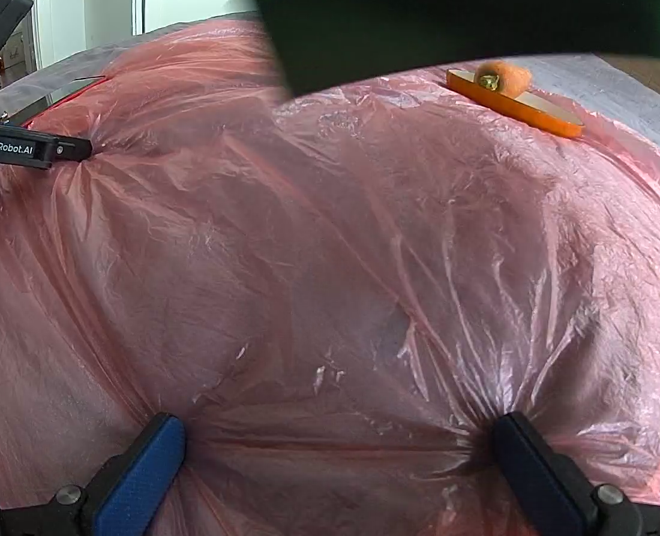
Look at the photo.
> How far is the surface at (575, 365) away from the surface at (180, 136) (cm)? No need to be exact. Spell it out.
Twenty-two centimetres
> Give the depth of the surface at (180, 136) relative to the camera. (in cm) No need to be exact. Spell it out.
Nineteen centimetres
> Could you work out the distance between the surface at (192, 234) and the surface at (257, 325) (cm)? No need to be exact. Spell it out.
Five centimetres
